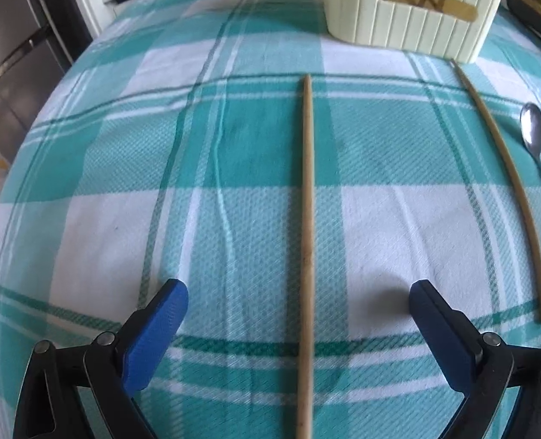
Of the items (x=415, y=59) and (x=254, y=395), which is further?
(x=415, y=59)

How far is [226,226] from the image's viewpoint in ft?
0.420

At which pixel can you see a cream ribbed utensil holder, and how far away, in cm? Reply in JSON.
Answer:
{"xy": [415, 1], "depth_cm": 13.2}

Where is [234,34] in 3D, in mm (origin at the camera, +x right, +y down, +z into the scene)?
(-40, -179, 211)

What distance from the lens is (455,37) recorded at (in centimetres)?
15.0

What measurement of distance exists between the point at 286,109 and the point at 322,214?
3.00 inches

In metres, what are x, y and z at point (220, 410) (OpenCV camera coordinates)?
(-0.024, 0.083, 0.092)

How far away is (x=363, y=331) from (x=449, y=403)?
0.059m

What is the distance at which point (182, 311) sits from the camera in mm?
107

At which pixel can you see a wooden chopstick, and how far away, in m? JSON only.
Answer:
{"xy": [308, 224], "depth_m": 0.122}

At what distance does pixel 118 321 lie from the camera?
0.112m

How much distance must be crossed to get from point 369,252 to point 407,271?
0.021m

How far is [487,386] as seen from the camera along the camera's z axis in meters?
0.040

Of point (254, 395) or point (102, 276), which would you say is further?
point (102, 276)

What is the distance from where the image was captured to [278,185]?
0.135 metres

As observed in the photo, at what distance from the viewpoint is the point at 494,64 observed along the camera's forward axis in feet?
0.576

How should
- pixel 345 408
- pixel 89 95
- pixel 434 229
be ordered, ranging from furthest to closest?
pixel 89 95 → pixel 434 229 → pixel 345 408

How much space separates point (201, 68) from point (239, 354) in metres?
0.206

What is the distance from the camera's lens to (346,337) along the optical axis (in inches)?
3.98
